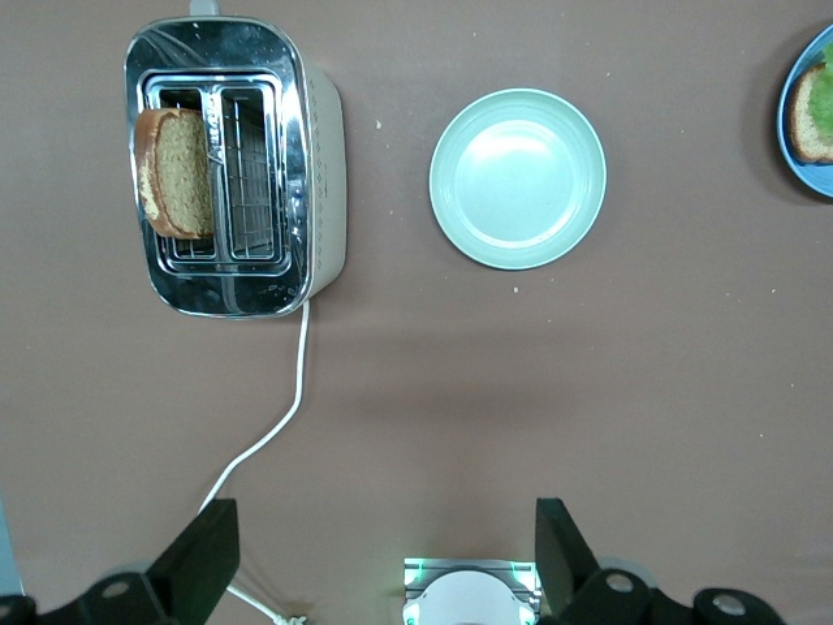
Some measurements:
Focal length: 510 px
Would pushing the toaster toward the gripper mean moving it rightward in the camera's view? yes
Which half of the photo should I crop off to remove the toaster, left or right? left
